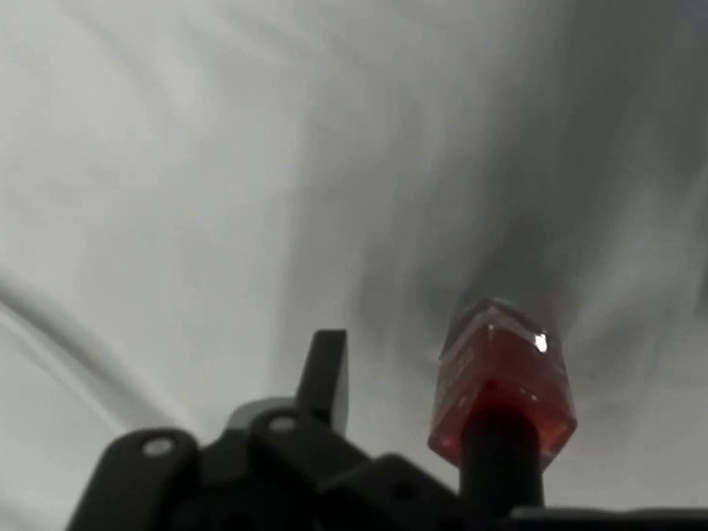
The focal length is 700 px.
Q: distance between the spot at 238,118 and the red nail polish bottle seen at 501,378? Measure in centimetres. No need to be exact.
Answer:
10 cm
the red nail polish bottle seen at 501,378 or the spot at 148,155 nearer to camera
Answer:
The red nail polish bottle seen at 501,378
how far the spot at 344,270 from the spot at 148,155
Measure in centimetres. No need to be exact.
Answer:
6 cm
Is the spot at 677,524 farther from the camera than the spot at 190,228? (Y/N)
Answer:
N
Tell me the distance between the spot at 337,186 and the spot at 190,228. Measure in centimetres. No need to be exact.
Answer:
5 cm
